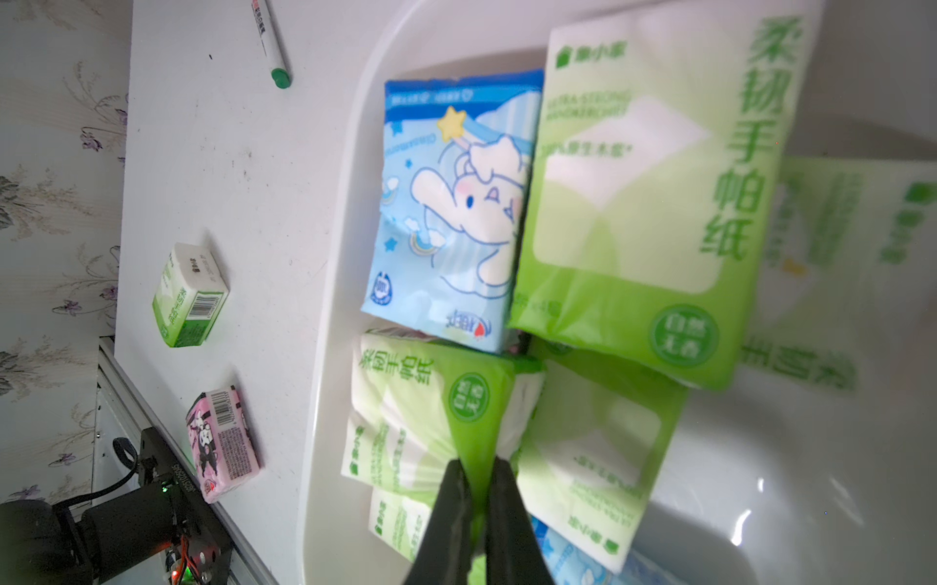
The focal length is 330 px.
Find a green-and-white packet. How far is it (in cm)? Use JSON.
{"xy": [444, 400], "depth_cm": 9.0}
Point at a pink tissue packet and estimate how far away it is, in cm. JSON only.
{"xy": [219, 435], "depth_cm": 25.6}
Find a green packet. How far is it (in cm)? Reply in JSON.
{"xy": [671, 88], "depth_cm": 7.0}
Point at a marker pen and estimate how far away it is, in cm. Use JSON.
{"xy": [274, 55], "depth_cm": 22.8}
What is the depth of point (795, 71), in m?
0.061
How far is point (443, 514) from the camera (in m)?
0.072
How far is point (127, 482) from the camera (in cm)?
37.7
